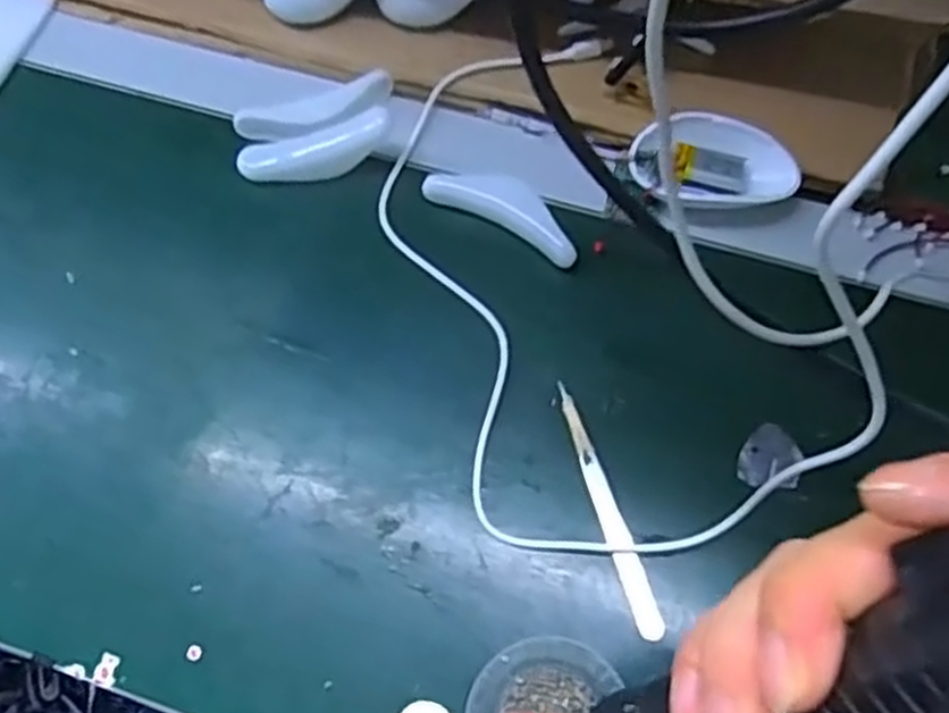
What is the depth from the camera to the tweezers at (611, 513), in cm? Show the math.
Edge pixels: (559, 382), (657, 641)
Actual size across the line of sight ≈ 13.1 cm
Size in pixels = √((657 - 559)² + (641 - 382)²) = 277 px
Focal length ≈ 890 px
Distance = focal length · actual size / size in pixels = 890 · 13.1 / 277 = 42.1 cm
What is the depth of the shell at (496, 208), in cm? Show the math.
Edge pixels: (423, 179), (577, 258)
Actual size across the line of sight ≈ 9.1 cm
Size in pixels = √((577 - 423)² + (258 - 179)²) = 173 px
Distance = focal length · actual size / size in pixels = 890 · 9.1 / 173 = 46.8 cm
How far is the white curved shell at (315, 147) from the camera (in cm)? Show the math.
Edge pixels: (237, 170), (389, 123)
Actual size across the line of sight ≈ 8.6 cm
Size in pixels = √((389 - 237)² + (170 - 123)²) = 159 px
Distance = focal length · actual size / size in pixels = 890 · 8.6 / 159 = 48.1 cm
